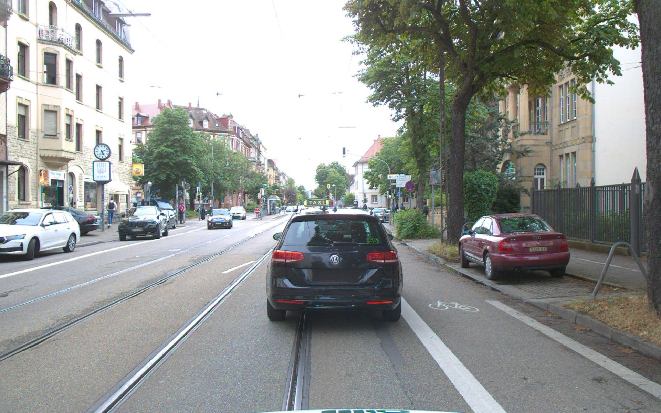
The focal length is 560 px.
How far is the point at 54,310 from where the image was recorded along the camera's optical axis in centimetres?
805

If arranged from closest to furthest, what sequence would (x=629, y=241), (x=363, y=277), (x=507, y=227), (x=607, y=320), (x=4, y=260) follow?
(x=363, y=277), (x=607, y=320), (x=629, y=241), (x=507, y=227), (x=4, y=260)

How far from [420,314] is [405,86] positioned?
1972 centimetres

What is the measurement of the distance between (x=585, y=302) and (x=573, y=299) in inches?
12.7

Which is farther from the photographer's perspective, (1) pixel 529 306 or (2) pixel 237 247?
(2) pixel 237 247

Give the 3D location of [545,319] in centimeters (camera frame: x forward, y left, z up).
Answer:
(797, -301, -159)

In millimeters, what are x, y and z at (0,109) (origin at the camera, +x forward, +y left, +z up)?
(30340, 18314, 4891)

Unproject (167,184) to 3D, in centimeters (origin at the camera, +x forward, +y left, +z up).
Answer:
(7240, 2196, 235)

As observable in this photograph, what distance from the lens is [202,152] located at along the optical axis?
236ft

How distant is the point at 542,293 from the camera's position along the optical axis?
1031cm

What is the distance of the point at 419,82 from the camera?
82.4 ft

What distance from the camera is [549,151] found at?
3493cm

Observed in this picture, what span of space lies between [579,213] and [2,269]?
17455 mm

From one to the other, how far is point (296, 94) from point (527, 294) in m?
13.2

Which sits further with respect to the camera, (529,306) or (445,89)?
(445,89)

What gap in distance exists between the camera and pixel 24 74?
33351 millimetres

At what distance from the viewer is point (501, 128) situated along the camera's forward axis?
3898cm

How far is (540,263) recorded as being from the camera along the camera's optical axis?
11.8m

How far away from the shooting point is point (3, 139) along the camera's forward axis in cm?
3063

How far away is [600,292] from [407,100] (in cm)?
1897

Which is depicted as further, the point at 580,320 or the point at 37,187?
the point at 37,187

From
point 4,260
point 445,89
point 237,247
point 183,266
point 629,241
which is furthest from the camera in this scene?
point 445,89

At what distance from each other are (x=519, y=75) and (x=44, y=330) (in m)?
16.7
